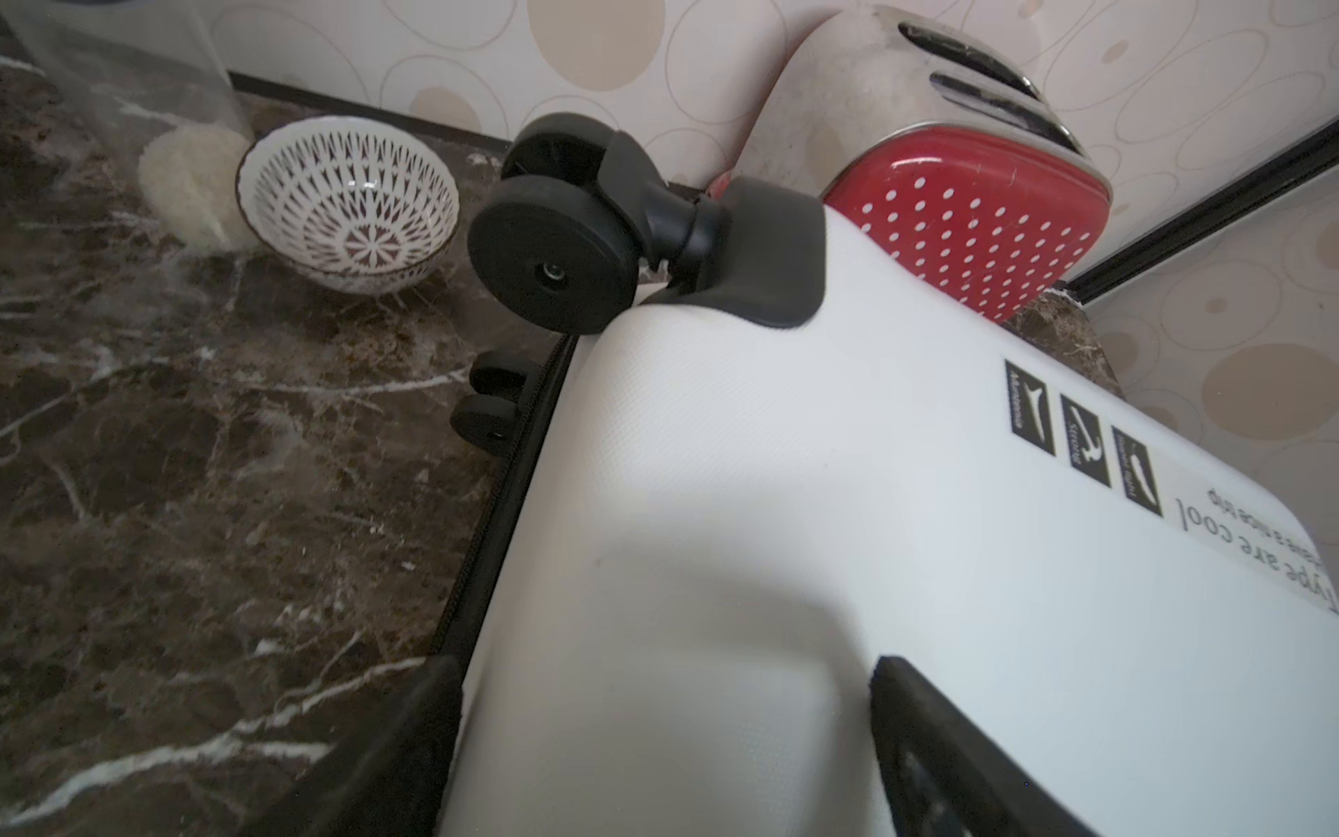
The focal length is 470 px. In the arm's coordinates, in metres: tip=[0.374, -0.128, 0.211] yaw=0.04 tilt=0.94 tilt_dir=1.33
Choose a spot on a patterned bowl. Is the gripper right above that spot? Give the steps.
Patterned bowl: at (347, 209)
Where the gripper would land: (664, 683)
Offset right in the image ≈ -0.154 m
Offset up in the image ≈ 0.255 m
Image right, in the arm's axes = (cos(yaw), sin(yaw)) = (cos(0.04), sin(0.04)) = (0.999, 0.040)
Image up, in the arm's axes = (-sin(yaw), cos(yaw)) = (-0.040, 0.999)
Move = offset right · image right + offset up · image up = -0.154 · (0.999, 0.040) + 0.255 · (-0.040, 0.999) = (-0.164, 0.249) m
New position = tip + move = (0.374, -0.128) + (-0.164, 0.249) = (0.210, 0.121) m
Length of the move = √((-0.164)² + 0.249²) = 0.298 m
Lined up (within 0.02 m)? 0.298 ≥ 0.02, so no
